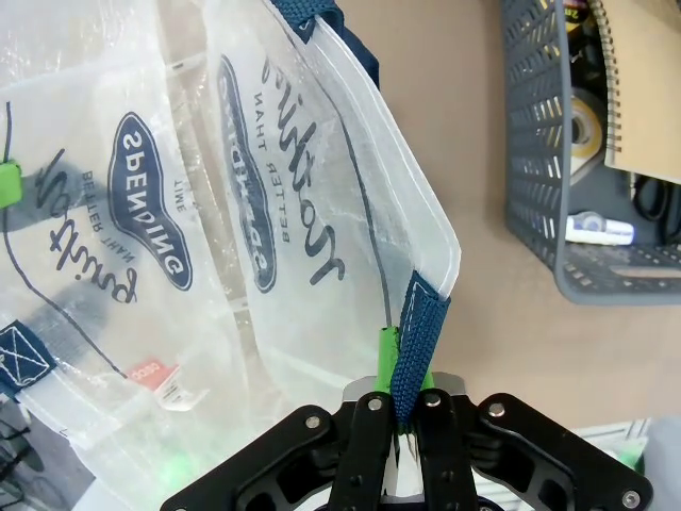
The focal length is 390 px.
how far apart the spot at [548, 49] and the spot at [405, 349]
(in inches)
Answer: about 7 inches
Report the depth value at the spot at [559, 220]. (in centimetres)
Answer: about 17 centimetres
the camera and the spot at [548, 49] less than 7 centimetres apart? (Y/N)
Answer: N
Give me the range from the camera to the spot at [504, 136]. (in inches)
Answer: about 11 inches
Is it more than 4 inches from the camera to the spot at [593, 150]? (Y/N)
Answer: Y
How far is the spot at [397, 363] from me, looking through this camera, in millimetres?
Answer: about 109 millimetres
